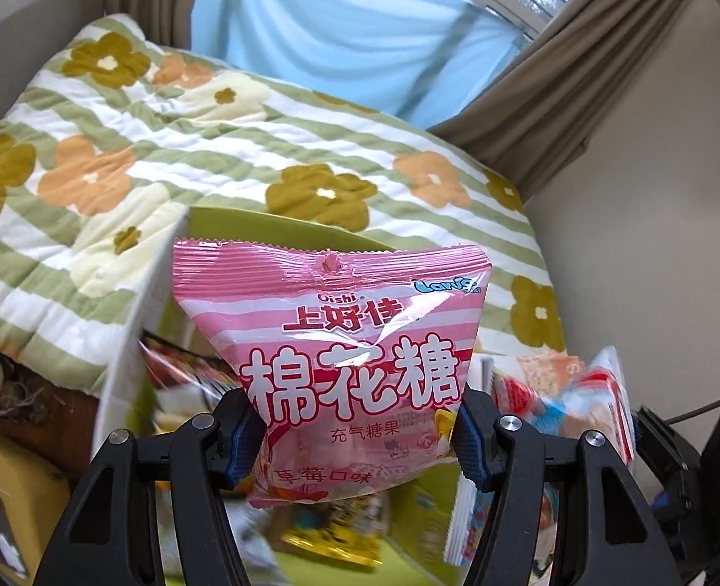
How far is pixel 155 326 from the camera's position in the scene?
0.187 meters

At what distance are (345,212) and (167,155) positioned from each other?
46.5 cm

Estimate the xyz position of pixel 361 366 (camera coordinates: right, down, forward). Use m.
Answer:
(0.000, 0.019, 0.080)

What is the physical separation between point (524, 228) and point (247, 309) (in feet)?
3.894

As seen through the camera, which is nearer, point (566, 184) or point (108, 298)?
point (108, 298)

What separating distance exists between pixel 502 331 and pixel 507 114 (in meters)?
0.926

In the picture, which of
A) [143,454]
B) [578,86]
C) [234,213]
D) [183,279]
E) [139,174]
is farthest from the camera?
[578,86]

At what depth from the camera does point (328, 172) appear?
74.8cm

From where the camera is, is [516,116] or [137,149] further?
[516,116]

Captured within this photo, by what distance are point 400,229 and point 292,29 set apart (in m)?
0.986

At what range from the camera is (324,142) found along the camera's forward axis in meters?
0.808

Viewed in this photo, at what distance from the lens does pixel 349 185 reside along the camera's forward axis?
752mm

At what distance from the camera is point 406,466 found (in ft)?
0.290

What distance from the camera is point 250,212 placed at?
228 millimetres

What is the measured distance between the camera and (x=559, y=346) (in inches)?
30.98

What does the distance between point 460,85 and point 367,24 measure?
499 mm

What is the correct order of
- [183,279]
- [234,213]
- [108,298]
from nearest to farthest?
[183,279] → [234,213] → [108,298]

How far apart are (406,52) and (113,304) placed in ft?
4.365

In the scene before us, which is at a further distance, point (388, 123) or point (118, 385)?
point (388, 123)

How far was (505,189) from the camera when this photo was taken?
3.716ft

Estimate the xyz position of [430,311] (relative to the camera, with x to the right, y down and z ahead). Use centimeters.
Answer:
(2.2, 0.6, 9.3)

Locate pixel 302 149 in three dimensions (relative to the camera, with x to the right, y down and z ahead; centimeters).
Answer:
(-15.5, -39.0, 76.4)

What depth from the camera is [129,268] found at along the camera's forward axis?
0.432 metres
